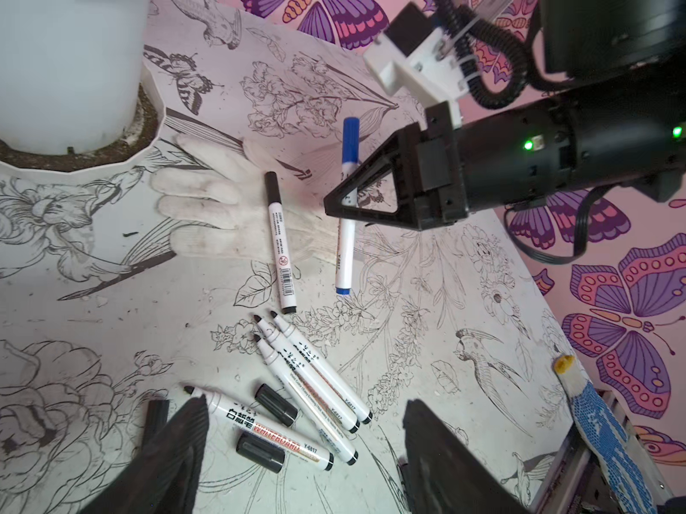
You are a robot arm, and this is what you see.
- Would the hand remain short of the uncapped pens seen at (312, 382) following a 5 cm forward move along its axis? (yes/no)
- Yes.
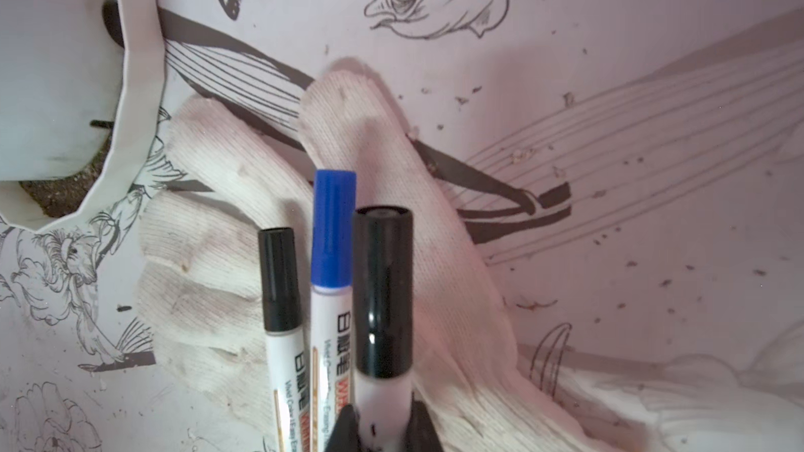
- Would the hand remain short of the black cap seen at (278, 280) following a 2 cm forward move along its axis? (yes/no)
- Yes.
